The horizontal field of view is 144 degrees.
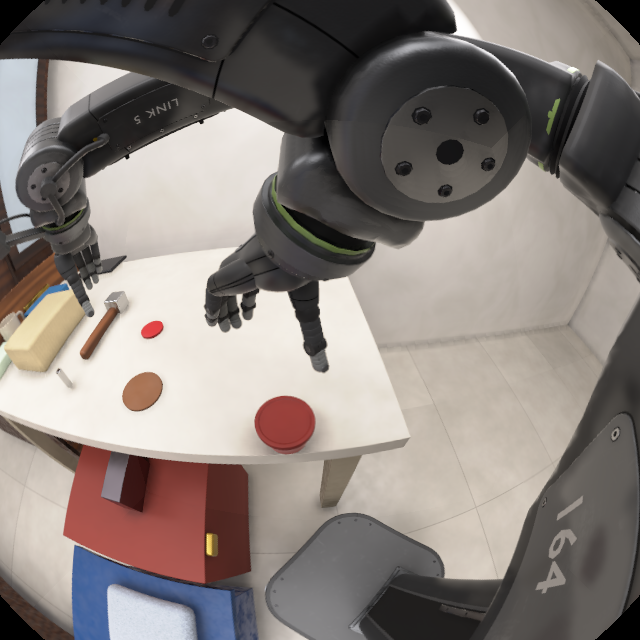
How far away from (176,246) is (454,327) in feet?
5.463

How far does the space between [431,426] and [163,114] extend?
1379 mm

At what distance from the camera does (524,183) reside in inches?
36.23

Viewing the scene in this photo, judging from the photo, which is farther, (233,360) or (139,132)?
(233,360)

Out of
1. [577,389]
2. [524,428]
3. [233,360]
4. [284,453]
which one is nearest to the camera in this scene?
[284,453]

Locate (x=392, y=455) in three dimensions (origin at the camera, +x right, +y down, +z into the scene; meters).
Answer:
(0.325, 0.607, 0.998)

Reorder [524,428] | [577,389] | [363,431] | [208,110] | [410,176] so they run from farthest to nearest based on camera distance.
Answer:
1. [577,389]
2. [524,428]
3. [363,431]
4. [208,110]
5. [410,176]

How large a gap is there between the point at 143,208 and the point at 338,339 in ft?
3.288

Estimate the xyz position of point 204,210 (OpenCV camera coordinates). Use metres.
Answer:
(-0.474, -0.449, 0.903)

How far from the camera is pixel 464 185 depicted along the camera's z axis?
0.064m

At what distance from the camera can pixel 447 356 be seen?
1.485 meters

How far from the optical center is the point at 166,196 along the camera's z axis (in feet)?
2.723

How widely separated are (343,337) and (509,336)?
1.857 meters

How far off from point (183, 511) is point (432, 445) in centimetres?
105.8

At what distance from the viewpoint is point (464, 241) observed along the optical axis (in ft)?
3.712

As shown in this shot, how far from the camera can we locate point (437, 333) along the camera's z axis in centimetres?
153.2

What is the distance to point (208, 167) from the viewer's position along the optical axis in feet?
2.613

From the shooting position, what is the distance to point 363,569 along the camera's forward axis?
466 millimetres

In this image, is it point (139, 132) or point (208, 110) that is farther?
point (208, 110)

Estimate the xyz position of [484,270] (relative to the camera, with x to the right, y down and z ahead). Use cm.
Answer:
(96.6, -29.1, 126.0)

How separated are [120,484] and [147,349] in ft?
1.050

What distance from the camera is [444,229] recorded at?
1.082 meters

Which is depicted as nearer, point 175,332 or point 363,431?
point 363,431
